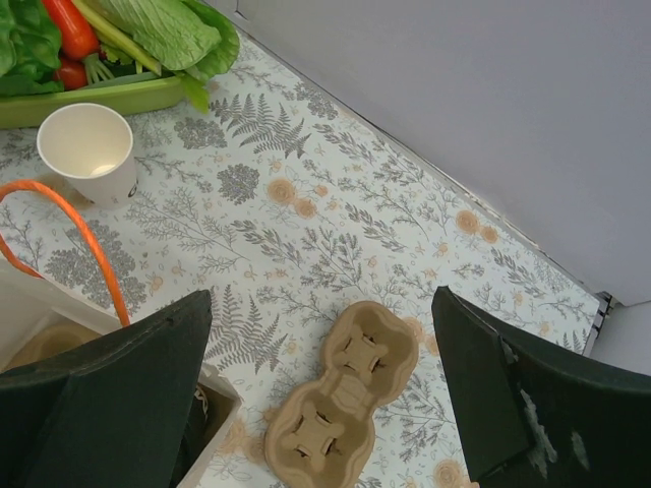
> Please say if the carrier seen at (349,391) is on the left or right of the tool. Reply in plain English.
Pretty sure it's right.
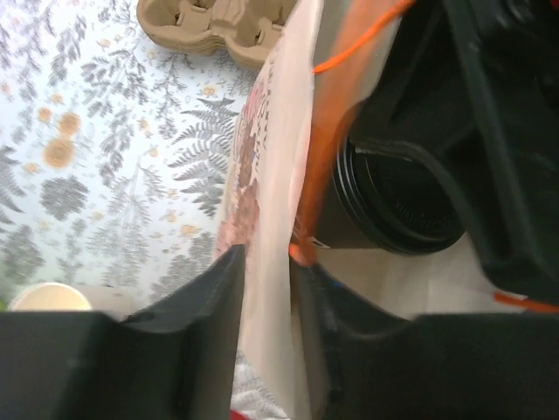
> Please say if the cardboard carrier seen at (219,26) is on the left or right of the tool. Reply in plain English.
Pretty sure it's left.
